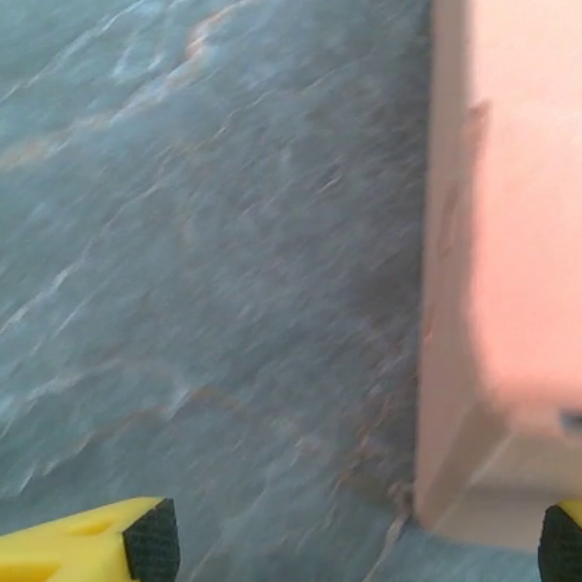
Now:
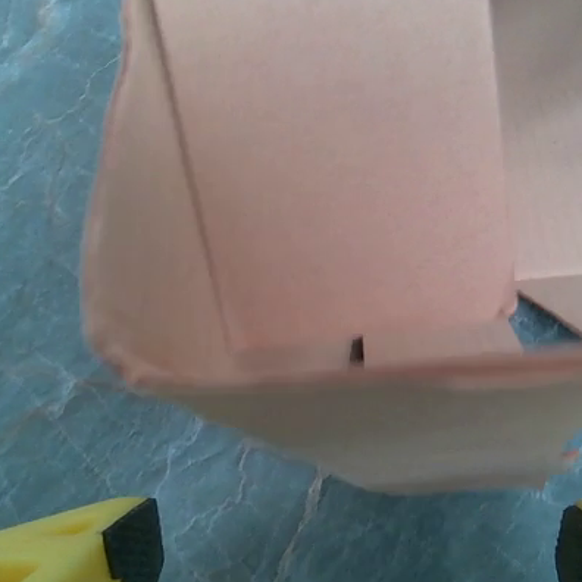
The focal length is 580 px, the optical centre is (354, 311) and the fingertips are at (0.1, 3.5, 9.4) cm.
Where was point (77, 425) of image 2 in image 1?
[186, 430]
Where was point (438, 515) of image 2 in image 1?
[497, 571]
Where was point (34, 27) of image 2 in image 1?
[182, 57]
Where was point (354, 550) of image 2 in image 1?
out of view
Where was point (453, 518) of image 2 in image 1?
[509, 576]
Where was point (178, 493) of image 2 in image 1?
[273, 510]
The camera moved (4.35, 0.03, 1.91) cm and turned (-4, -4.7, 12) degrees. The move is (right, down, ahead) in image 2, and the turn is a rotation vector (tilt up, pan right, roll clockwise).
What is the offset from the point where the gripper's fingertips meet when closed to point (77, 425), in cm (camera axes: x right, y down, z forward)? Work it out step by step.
Same point in image 1: (186, 430)
Lens distortion: small
Corrected for the turn = (186, 430) rotated by (4, 4.7, -12) degrees = (261, 413)
Disparity in x = 261 − 77 = 184 px
Pixels from centre = 261 − 354 = -93 px
Depth = (focal length × move right − pixels from centre × move ahead) ÷ disparity = (580 × 4.35 − (-93) × 1.91) ÷ 184 = (2523 − (-177.63)) ÷ 184 = 2700.63 ÷ 184 = 14.7 cm
Right of the camera = (x − centre x) × depth ÷ focal length = (77 − 354) × 14.7 ÷ 580 = -7.0 cm
Down from the camera = (y − centre y) × depth ÷ focal length = (425 − 311) × 14.7 ÷ 580 = 2.9 cm
From the fingertips = (right, down, depth) − fingertips = (-7.0, 2.9, 14.7) − (0.1, 3.5, 9.4) = (-7.1, -0.6, 5.3) cm
Between the fingers? no
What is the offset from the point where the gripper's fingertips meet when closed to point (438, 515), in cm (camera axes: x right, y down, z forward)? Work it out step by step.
Same point in image 1: (497, 571)
Lens distortion: small
Corrected for the turn = (497, 571) rotated by (4, 4.7, -12) degrees = (591, 490)
Disparity in x = 591 − 438 = 153 px
Pixels from centre = 591 − 354 = 237 px
Depth = (focal length × move right − pixels from centre × move ahead) ÷ disparity = (580 × 4.35 − 237 × 1.91) ÷ 153 = (2523 − 452.67) ÷ 153 = 2070.33 ÷ 153 = 13.5 cm
Right of the camera = (x − centre x) × depth ÷ focal length = (438 − 354) × 13.5 ÷ 580 = 2.0 cm
Down from the camera = (y − centre y) × depth ÷ focal length = (515 − 311) × 13.5 ÷ 580 = 4.7 cm
From the fingertips = (right, down, depth) − fingertips = (2.0, 4.7, 13.5) − (0.1, 3.5, 9.4) = (1.9, 1.2, 4.1) cm
Between the fingers? no
